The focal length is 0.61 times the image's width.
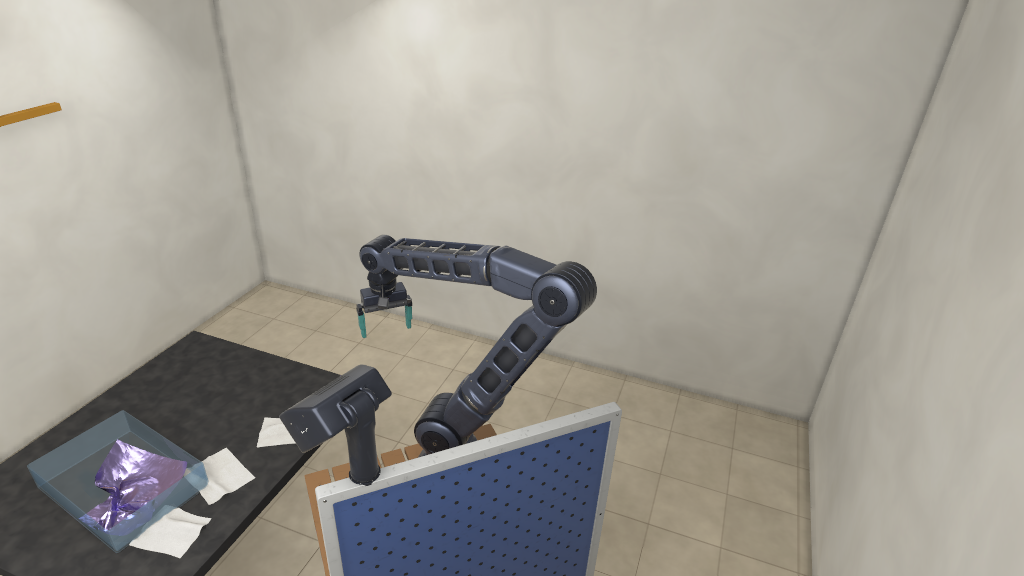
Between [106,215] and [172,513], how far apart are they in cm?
189.1

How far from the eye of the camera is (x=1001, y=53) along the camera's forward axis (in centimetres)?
181.0

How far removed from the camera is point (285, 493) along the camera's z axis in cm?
274.7

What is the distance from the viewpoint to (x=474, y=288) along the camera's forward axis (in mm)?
3636

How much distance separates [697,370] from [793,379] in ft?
1.524

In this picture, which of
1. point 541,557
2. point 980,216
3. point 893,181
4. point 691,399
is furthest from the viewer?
point 691,399

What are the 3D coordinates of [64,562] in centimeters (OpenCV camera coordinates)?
(-115.6, 70.9, 164.1)

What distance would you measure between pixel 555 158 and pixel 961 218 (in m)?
1.709

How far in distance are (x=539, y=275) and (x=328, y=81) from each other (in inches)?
97.91

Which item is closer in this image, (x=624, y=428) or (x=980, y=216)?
(x=980, y=216)

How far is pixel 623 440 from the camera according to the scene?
3.102m

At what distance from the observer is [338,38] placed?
3.191 m

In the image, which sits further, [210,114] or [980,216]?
[210,114]

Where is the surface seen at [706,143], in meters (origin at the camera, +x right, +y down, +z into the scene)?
(0.853, -0.634, 2.786)

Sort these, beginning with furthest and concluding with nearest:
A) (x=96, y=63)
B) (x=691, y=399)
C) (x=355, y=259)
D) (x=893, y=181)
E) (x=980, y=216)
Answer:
(x=355, y=259), (x=691, y=399), (x=96, y=63), (x=893, y=181), (x=980, y=216)

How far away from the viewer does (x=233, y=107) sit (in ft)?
11.951

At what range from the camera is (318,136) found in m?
3.524

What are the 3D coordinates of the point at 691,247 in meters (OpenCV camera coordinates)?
(0.859, -0.194, 3.042)

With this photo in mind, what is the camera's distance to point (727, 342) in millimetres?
3214

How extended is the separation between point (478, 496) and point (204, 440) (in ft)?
4.170

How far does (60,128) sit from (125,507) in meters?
1.848

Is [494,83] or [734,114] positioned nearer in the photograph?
[734,114]

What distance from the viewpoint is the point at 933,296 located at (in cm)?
189.7
